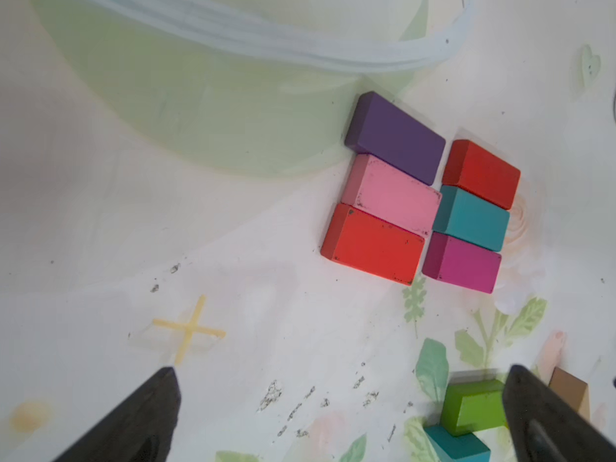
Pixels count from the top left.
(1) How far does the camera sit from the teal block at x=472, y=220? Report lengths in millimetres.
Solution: 227mm
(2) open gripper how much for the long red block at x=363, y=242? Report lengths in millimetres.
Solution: 29mm
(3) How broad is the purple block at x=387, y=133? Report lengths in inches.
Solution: 1.2in
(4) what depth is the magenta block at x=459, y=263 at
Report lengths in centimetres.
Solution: 22.5cm
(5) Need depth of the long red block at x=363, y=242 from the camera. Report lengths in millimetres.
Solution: 187mm
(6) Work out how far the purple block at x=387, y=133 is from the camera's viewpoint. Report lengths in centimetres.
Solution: 18.7cm
